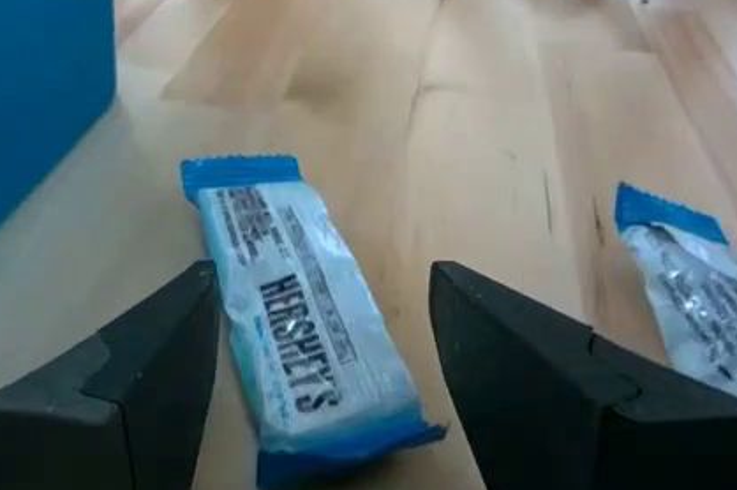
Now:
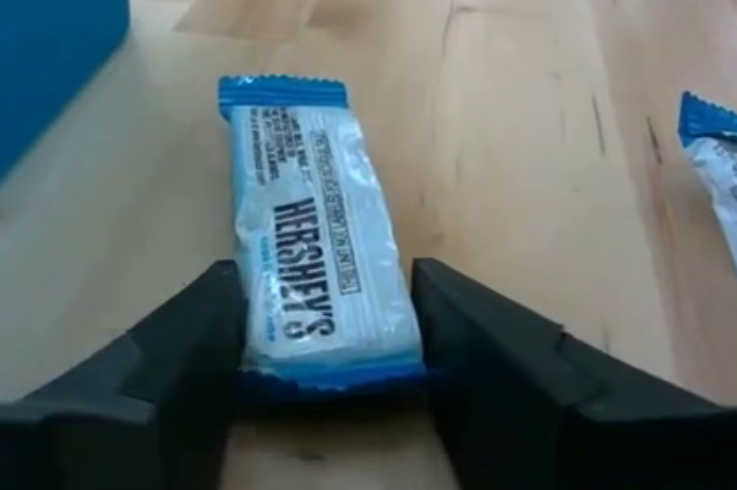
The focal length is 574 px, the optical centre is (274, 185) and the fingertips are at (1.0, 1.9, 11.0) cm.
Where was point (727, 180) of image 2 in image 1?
[656, 267]
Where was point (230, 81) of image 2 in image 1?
[191, 164]
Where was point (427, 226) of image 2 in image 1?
[388, 300]
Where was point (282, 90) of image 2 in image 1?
[244, 170]
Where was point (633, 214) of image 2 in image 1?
[576, 292]
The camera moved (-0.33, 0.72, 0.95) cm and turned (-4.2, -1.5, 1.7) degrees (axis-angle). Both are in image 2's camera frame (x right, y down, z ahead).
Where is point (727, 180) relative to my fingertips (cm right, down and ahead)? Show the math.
Match in image 1: (656, 267)
Lens distortion: small
With the camera's turn undone = (656, 267) rotated by (4.2, 1.5, -1.7) degrees = (677, 214)
Shift in x = 677 − 727 = -50 px
Pixels from centre = 677 − 274 = 403 px
Depth = (focal length × move right − pixels from centre × move ahead) ÷ shift = (574 × (-0.33) − 403 × 0.95) ÷ (-50) = (-189.42 − 382.85) ÷ (-50) = -572.27 ÷ (-50) = 11.4 cm
Right of the camera = (x − centre x) × depth ÷ focal length = (727 − 274) × 11.4 ÷ 574 = 9.0 cm
Down from the camera = (y − centre y) × depth ÷ focal length = (180 − 185) × 11.4 ÷ 574 = -0.1 cm
Offset = (right, down, depth) − fingertips = (9.0, -0.1, 11.4) − (1.0, 1.9, 11.0) = (8.0, -2.0, 0.4) cm
Would closing now pinch that exact spot? no
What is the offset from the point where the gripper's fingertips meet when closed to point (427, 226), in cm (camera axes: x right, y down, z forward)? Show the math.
Match in image 1: (388, 300)
Lens distortion: small
With the camera's turn undone = (388, 300) rotated by (4.2, 1.5, -1.7) degrees = (405, 254)
Shift in y = 254 − 226 = 28 px
Pixels from centre = 254 − 185 = 69 px
Depth = (focal length × move down − pixels from centre × move ahead) ÷ shift = (574 × 0.72 − 69 × 0.95) ÷ 28 = (413.28 − 65.55) ÷ 28 = 347.73 ÷ 28 = 12.4 cm
Right of the camera = (x − centre x) × depth ÷ focal length = (427 − 274) × 12.4 ÷ 574 = 3.3 cm
Down from the camera = (y − centre y) × depth ÷ focal length = (226 − 185) × 12.4 ÷ 574 = 0.9 cm
Offset = (right, down, depth) − fingertips = (3.3, 0.9, 12.4) − (1.0, 1.9, 11.0) = (2.3, -1.0, 1.4) cm
Would closing now pinch that exact spot? no
